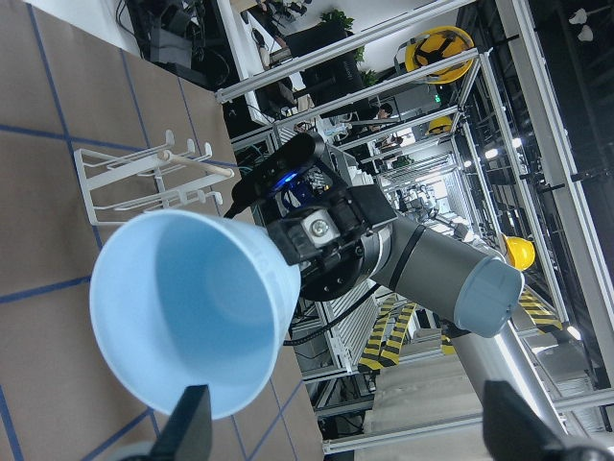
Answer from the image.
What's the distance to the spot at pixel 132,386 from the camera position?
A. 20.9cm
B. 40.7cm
A
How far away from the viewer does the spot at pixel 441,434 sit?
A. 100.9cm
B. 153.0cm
B
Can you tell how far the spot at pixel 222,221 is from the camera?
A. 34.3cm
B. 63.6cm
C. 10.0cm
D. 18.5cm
D
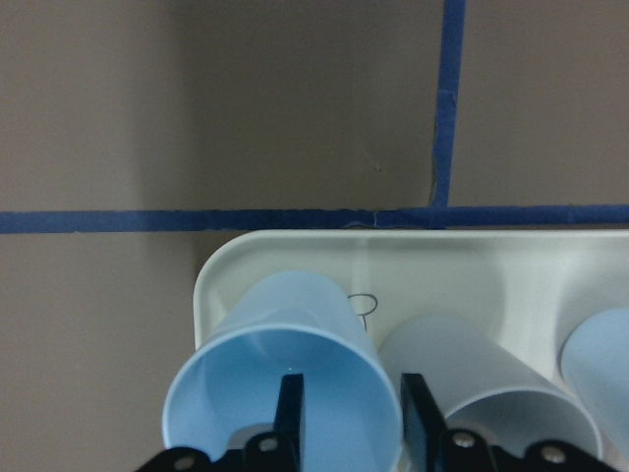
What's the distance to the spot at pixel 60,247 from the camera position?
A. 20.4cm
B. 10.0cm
A
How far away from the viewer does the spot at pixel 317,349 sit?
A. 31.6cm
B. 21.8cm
B
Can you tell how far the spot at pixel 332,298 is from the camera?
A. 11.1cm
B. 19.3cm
B
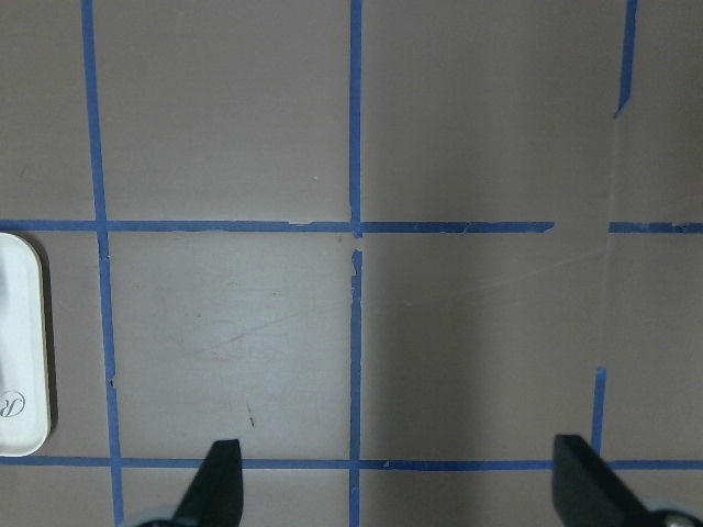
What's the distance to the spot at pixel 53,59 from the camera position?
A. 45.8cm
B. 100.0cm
A
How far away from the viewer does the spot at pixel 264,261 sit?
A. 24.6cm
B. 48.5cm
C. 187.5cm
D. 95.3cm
B
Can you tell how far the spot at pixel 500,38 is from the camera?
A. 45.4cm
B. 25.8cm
A
